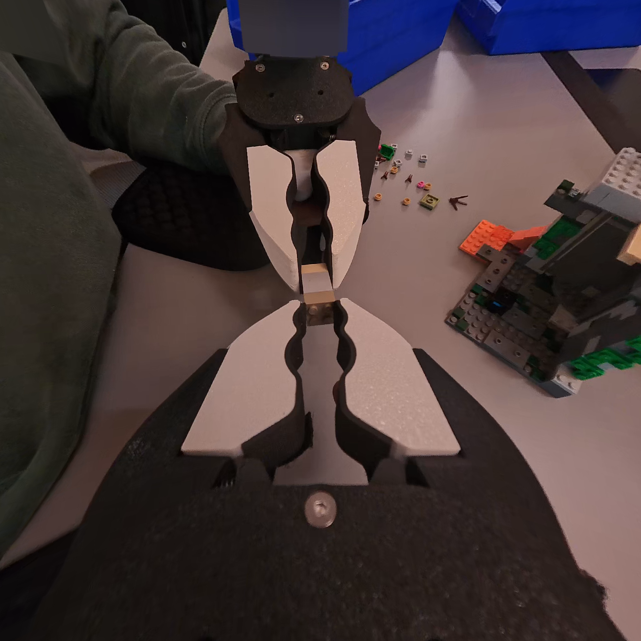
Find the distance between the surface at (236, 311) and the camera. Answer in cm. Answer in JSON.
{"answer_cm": 23.8}
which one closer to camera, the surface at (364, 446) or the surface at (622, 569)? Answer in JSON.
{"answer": "surface at (364, 446)"}
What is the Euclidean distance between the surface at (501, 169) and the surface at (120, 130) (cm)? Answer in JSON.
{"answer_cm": 43.0}
